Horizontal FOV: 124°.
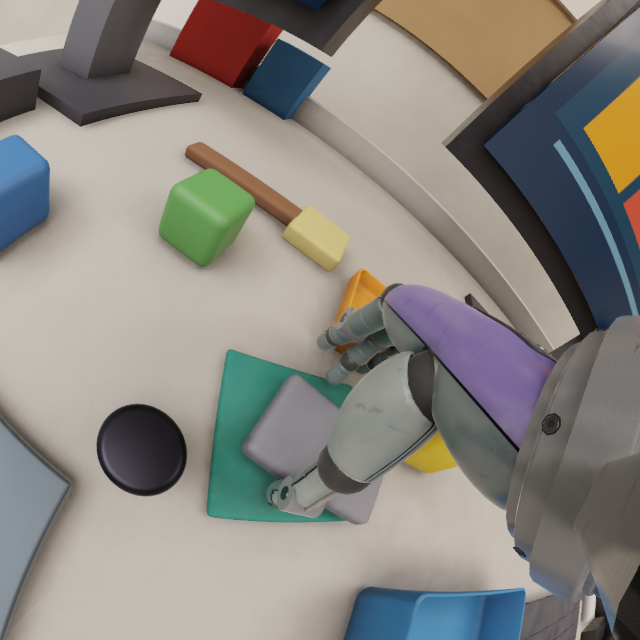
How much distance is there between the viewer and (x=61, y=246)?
13.7 centimetres

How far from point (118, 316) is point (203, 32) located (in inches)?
25.53

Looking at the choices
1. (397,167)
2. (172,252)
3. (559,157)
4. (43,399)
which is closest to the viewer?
(43,399)

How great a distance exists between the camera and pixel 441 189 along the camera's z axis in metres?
1.076

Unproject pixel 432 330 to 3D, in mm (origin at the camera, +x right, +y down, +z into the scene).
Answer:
(34, 3, 84)

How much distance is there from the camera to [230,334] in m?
0.187

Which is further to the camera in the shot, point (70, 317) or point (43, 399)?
point (70, 317)

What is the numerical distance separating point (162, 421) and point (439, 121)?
1246mm

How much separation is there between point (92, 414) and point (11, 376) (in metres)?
0.051

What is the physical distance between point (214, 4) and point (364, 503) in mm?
805

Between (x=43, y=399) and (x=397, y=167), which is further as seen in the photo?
(x=397, y=167)

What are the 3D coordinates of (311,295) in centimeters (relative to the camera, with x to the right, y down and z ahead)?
(-0.7, -2.1, 25.6)

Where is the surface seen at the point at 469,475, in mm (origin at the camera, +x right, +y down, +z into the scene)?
(36, 37, 58)

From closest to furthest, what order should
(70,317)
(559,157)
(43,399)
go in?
(43,399)
(70,317)
(559,157)

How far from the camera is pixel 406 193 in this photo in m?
0.570

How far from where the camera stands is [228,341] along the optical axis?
0.184 m

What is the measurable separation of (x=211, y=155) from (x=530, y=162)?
13.71 inches

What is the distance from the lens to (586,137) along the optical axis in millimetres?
192

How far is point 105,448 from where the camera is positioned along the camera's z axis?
0.254 feet

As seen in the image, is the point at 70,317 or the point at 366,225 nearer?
the point at 70,317

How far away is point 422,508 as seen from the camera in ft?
0.652

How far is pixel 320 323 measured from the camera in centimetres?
24.4

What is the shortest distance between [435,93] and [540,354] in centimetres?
121.3
